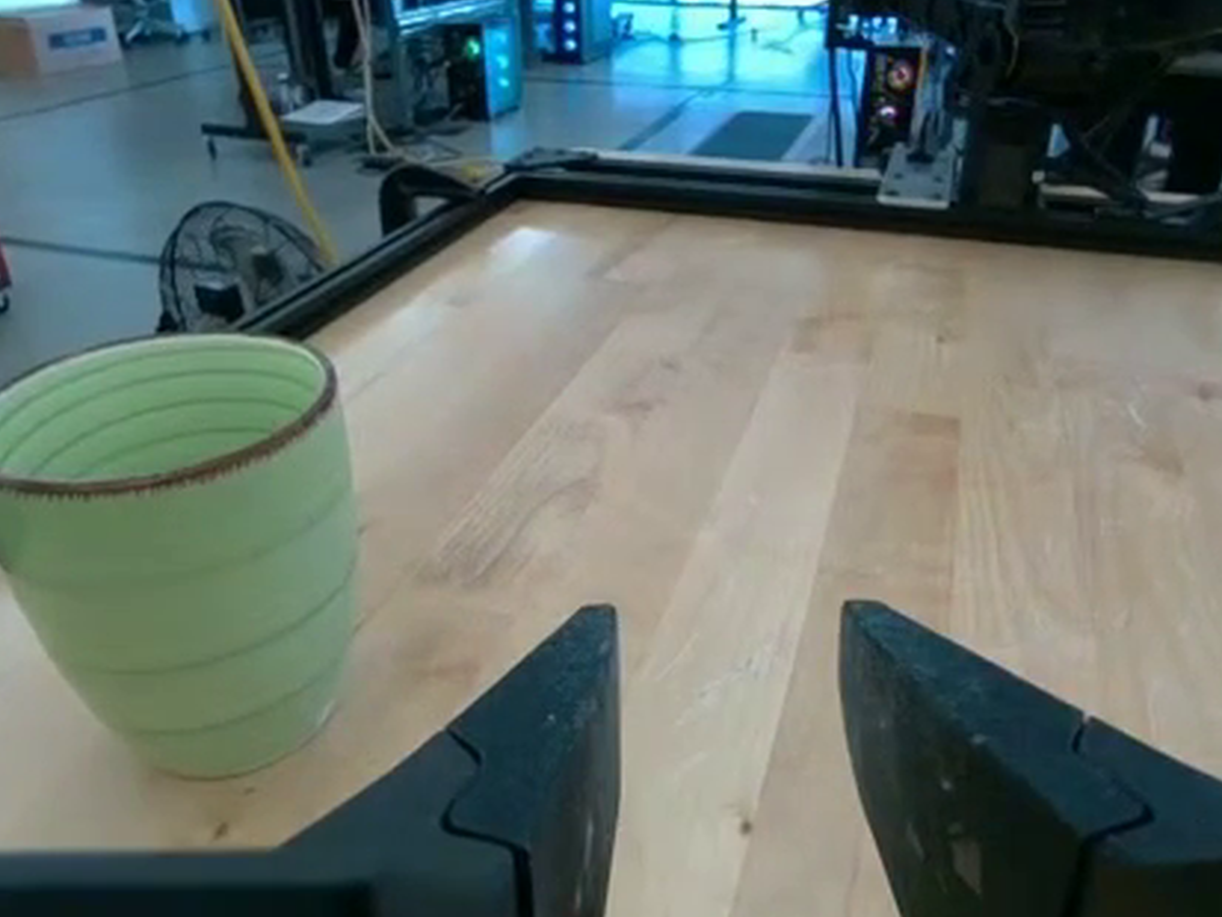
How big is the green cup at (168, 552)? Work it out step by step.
True size ≈ 12.2 cm
Endpoints: (132, 341), (207, 775)
Size in pixels = √((207 - 132)² + (775 - 341)²) = 440 px
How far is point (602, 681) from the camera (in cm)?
8.6
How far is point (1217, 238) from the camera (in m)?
0.64
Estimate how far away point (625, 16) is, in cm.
562.1
